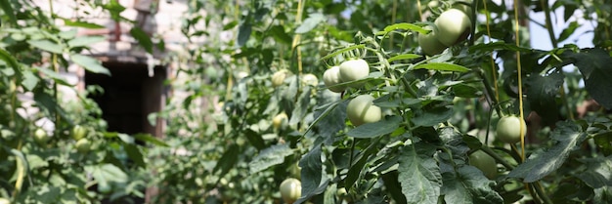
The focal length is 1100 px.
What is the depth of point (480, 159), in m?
1.835
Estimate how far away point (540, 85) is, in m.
1.923
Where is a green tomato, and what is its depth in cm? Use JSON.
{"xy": [453, 26], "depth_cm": 175.1}
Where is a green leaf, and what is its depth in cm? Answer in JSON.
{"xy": [550, 155], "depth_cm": 167.2}
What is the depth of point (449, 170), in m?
1.573
